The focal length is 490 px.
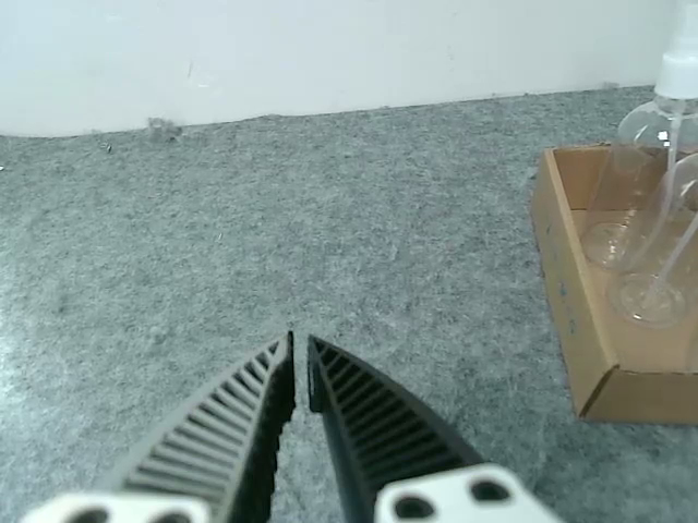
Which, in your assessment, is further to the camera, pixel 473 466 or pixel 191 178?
pixel 191 178

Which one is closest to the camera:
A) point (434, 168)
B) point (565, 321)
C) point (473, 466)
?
point (473, 466)

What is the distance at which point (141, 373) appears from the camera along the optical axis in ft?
1.002

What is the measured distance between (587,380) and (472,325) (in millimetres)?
76

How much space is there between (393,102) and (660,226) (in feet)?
0.997

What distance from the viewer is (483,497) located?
0.076m

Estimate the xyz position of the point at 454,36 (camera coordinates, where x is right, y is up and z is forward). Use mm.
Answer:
(102, 221, 475)

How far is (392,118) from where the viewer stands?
478mm

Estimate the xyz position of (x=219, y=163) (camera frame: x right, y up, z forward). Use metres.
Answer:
(-0.118, 0.094, 0.452)

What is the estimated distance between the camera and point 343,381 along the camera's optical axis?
0.111m

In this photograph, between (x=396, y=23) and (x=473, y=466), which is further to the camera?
(x=396, y=23)

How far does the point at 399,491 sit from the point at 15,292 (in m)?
0.382

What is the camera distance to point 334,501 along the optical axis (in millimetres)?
243

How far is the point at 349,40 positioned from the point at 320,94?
6.2cm

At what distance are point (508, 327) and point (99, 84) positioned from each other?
1.560ft

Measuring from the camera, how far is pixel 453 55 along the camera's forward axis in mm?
489

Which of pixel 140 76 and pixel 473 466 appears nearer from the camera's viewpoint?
pixel 473 466

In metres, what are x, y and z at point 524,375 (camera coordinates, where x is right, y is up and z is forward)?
(0.100, -0.062, 0.281)

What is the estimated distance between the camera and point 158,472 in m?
0.082

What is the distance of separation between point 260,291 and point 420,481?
0.903ft

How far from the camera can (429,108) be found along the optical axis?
486 mm

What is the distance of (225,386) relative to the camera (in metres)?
0.105

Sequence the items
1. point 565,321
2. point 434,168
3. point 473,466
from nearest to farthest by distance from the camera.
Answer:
point 473,466
point 565,321
point 434,168
